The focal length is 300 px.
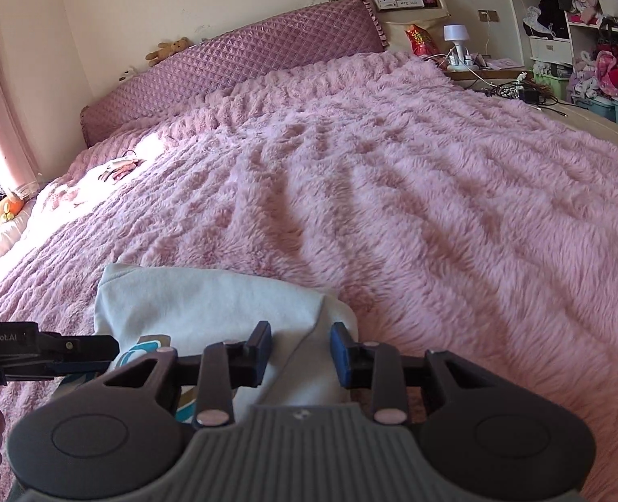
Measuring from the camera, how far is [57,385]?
0.177m

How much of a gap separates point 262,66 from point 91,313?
5.315 feet

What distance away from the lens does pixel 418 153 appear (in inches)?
14.01

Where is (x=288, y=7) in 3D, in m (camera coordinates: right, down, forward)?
(-0.119, -1.563, 1.466)

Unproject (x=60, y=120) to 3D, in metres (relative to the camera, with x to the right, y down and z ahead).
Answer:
(-1.688, -0.914, 1.387)

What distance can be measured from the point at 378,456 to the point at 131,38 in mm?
2514

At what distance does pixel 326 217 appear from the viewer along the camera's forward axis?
0.275 meters

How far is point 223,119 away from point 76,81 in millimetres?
1590

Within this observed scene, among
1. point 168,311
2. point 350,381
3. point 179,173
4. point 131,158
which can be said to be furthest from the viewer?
point 131,158

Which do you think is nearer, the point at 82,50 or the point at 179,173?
the point at 179,173

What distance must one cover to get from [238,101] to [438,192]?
1225 mm

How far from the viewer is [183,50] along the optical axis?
149.8cm

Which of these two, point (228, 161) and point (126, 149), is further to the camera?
point (126, 149)

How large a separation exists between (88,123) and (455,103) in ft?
7.428

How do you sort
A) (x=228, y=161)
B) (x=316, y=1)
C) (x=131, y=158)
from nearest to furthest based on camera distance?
(x=228, y=161)
(x=131, y=158)
(x=316, y=1)

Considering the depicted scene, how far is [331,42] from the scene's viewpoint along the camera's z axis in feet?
4.484

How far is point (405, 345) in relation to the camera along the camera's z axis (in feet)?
0.486

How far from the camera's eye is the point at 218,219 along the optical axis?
0.351m

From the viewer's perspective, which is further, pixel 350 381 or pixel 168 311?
pixel 168 311

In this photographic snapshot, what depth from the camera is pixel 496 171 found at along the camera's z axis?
258mm

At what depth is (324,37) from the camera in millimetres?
1359

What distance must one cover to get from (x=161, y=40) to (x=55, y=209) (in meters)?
1.387

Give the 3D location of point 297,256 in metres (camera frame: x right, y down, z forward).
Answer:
(-0.009, 0.004, 0.241)
